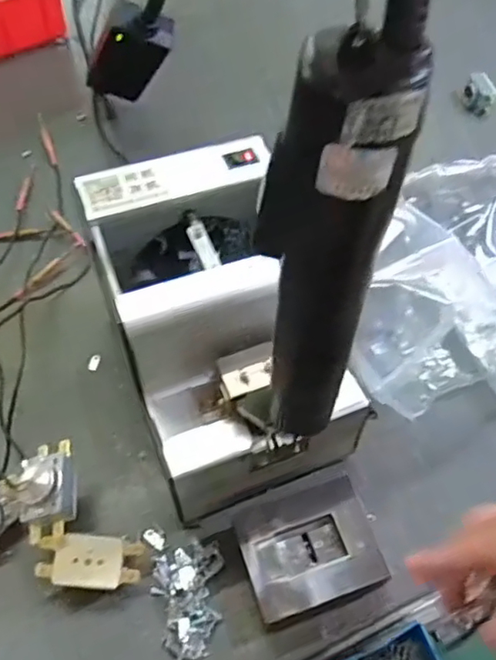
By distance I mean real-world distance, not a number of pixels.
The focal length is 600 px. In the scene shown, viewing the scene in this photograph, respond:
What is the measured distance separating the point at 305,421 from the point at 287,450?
0.069m

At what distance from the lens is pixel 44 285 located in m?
0.492

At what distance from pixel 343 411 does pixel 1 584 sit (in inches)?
9.26

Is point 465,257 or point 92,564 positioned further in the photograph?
point 465,257

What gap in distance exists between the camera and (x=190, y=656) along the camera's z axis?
0.353 metres

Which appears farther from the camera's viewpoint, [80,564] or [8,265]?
[8,265]

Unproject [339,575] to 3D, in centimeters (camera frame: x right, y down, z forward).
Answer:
(5.4, 14.6, 35.9)

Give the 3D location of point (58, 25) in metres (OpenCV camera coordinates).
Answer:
(-0.214, -0.347, 0.690)

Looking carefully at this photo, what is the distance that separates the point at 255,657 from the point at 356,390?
17.1 cm

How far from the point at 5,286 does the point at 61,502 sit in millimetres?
218

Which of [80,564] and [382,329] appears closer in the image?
[80,564]

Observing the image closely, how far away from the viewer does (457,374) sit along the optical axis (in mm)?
450

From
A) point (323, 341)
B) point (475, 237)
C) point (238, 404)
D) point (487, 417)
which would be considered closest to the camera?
point (323, 341)

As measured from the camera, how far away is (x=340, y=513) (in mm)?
375

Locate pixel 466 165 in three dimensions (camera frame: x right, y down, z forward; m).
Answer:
(0.202, -0.153, 0.548)

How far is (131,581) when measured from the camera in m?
0.368

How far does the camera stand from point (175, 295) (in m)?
0.317

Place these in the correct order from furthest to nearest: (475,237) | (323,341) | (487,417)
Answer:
(475,237)
(487,417)
(323,341)

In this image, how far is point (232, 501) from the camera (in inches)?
15.82

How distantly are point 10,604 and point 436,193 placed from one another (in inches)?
17.46

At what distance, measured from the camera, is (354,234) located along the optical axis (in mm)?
205

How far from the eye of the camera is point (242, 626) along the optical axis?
0.369 m

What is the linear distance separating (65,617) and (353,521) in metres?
0.183
